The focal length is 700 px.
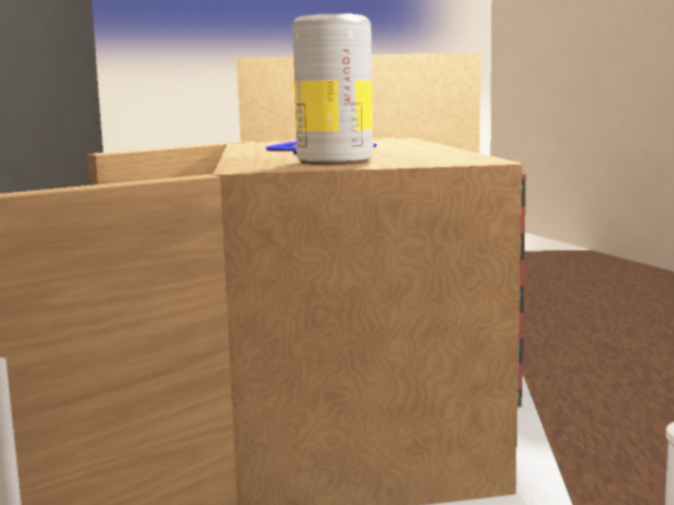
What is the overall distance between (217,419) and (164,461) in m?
0.048

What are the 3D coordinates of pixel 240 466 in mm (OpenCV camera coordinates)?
(-77, 171, 578)

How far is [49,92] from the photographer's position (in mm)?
1415

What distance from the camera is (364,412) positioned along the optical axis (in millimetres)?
582

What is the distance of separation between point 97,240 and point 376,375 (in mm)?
242

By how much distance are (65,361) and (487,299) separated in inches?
12.60

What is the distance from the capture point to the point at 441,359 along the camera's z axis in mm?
581

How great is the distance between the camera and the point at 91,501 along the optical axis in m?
0.503

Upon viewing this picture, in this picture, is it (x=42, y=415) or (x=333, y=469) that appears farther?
(x=333, y=469)

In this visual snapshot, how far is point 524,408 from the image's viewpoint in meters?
0.780

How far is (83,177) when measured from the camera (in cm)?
156.3

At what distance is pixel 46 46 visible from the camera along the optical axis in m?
1.397

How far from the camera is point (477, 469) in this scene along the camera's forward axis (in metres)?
0.606

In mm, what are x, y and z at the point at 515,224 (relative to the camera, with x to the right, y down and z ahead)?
(146, -23, 564)

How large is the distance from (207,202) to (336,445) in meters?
0.225

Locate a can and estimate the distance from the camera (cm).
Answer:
(332, 89), 56.3 cm
